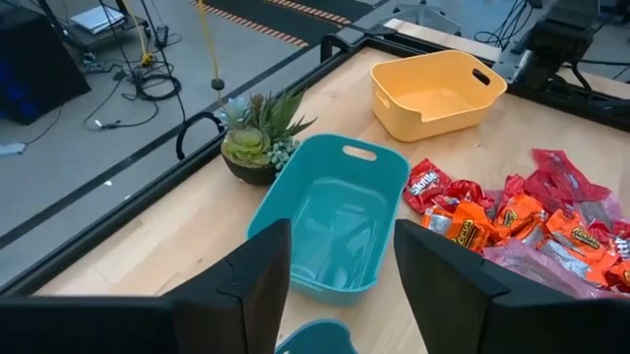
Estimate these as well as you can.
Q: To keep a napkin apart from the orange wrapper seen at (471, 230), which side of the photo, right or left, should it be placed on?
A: left
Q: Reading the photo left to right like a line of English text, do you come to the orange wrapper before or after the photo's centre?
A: after
